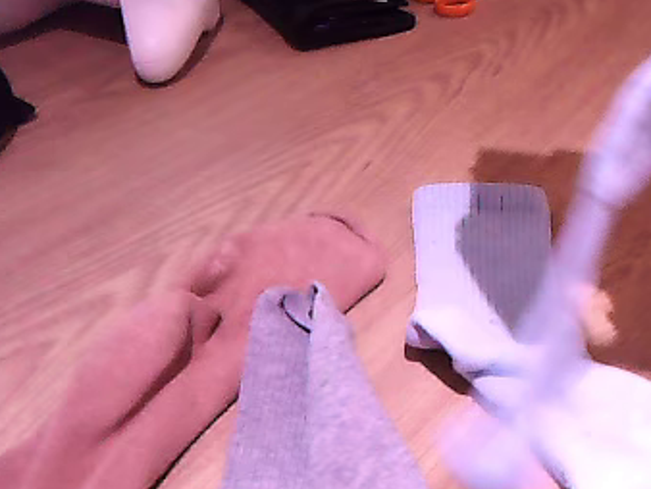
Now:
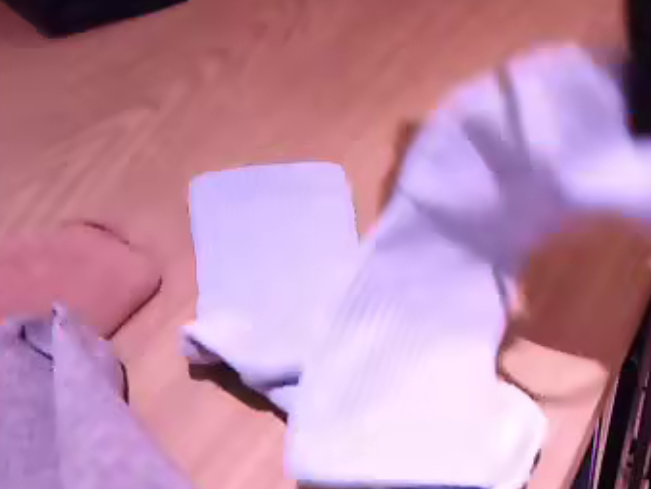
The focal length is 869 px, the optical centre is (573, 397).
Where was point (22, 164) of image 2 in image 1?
[272, 159]
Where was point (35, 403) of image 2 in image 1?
[289, 361]
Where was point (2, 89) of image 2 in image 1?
[256, 92]
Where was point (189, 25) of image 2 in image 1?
[415, 51]
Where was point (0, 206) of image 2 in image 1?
[254, 193]
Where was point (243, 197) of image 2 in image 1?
[459, 208]
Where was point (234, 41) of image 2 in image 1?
[452, 69]
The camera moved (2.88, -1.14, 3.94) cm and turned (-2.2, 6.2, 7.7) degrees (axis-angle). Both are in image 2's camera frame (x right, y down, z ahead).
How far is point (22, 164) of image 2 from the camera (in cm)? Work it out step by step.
Same point in image 1: (272, 159)
Lens distortion: small
With the camera's turn undone = (272, 159) rotated by (2.2, -6.2, -7.7) degrees = (125, 162)
Parallax in x = 125 - 22 = 103 px
Pixels from centre = 125 - 573 = -448 px
Depth = (focal length * move right - pixels from centre * move ahead) / parallax = (869 * 2.88 - (-448) * 3.94) / 103 = (2502.72 - (-1765.12)) / 103 = 4267.84 / 103 = 41.4 cm
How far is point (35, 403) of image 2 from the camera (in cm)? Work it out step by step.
Same point in image 1: (289, 361)
Lens distortion: small
With the camera's turn undone = (289, 361) rotated by (2.2, -6.2, -7.7) degrees = (176, 372)
Parallax in x = 176 - 35 = 141 px
Pixels from centre = 176 - 573 = -397 px
Depth = (focal length * move right - pixels from centre * move ahead) / parallax = (869 * 2.88 - (-397) * 3.94) / 141 = (2502.72 - (-1564.18)) / 141 = 4066.9 / 141 = 28.8 cm
